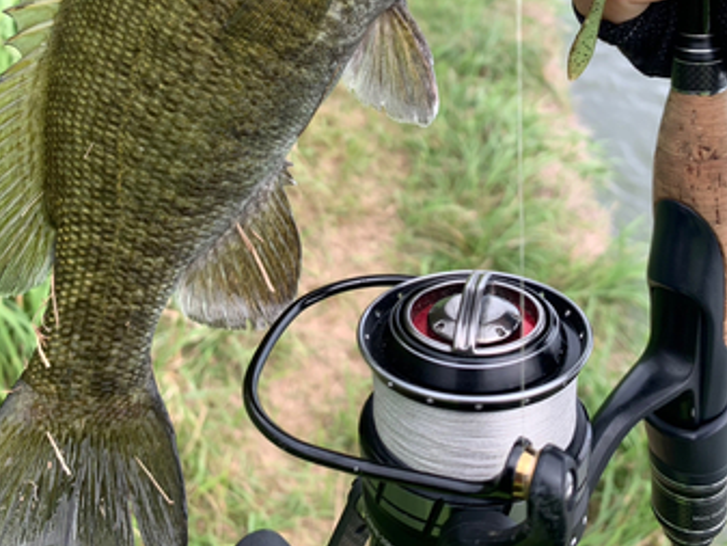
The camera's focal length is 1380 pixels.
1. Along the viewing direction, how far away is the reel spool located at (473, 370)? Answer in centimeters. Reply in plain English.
The reel spool located at (473, 370) has a depth from the camera of 29.4 centimeters.
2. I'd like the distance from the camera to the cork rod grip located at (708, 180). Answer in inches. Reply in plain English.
The cork rod grip located at (708, 180) lies at roughly 14.2 inches from the camera.
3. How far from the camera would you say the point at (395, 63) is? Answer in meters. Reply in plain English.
The z-distance from the camera to the point at (395, 63) is 0.362 meters.
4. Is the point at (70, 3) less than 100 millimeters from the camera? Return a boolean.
false
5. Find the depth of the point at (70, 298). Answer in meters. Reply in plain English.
Seen from the camera, the point at (70, 298) lies at a depth of 0.355 meters.
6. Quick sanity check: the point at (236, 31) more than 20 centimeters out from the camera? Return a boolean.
true
